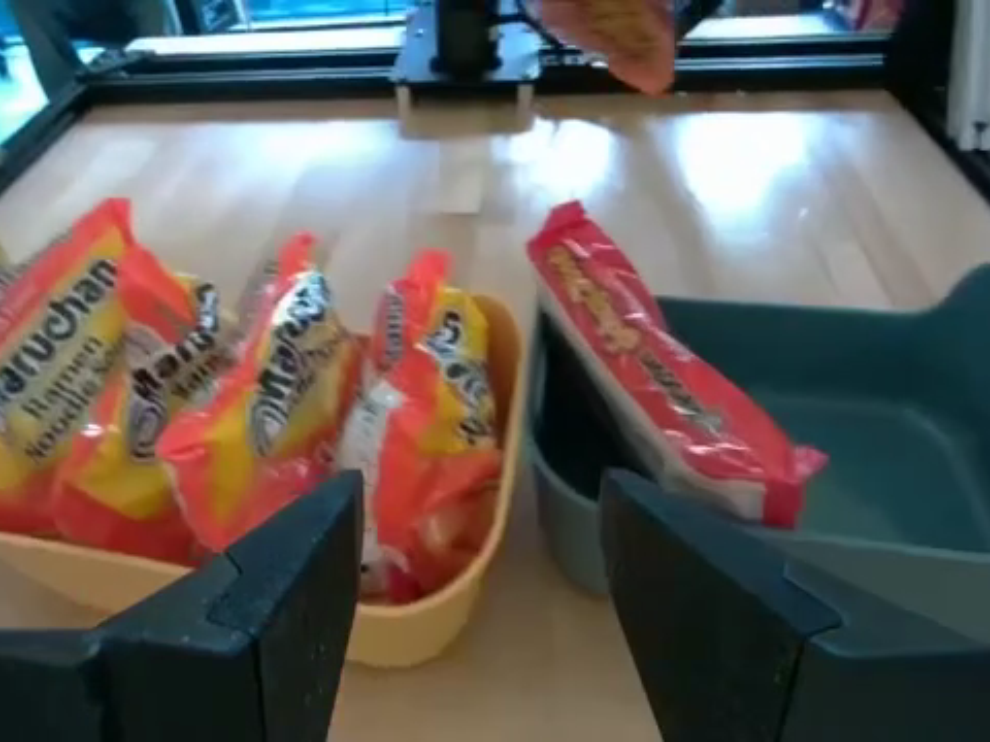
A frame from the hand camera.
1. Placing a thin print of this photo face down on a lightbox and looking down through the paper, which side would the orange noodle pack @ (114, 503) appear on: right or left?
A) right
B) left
A) right
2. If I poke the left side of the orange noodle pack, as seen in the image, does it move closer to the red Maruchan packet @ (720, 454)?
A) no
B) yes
B) yes
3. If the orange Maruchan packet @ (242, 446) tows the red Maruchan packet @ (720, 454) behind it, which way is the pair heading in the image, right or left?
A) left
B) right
A) left
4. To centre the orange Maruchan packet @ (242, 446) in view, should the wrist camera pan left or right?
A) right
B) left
B) left
